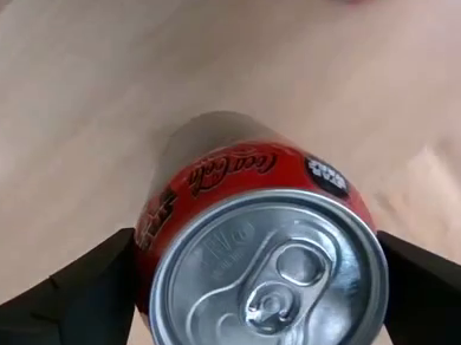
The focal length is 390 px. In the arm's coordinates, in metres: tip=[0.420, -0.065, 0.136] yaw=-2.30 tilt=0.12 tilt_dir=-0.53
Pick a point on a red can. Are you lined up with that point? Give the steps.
Red can: at (260, 251)
Going straight down, the gripper lands at: (262, 246)
Offset right in the image ≈ -0.003 m
Offset up in the image ≈ 0.011 m
Image right, in the arm's axes = (cos(yaw), sin(yaw)) = (cos(-2.30), sin(-2.30)) = (-0.666, -0.746)
Image up, in the arm's axes = (-sin(yaw), cos(yaw)) = (0.746, -0.666)
Move = offset right × image right + offset up × image up = -0.003 × (-0.666, -0.746) + 0.011 × (0.746, -0.666) = (0.010, -0.005) m
New position = tip + move = (0.420, -0.065) + (0.010, -0.005) = (0.430, -0.070) m
Distance to move = √(0.010² + (-0.005)²) = 0.011 m
Lined up (within 0.02 m)? 0.011 < 0.02, so yes
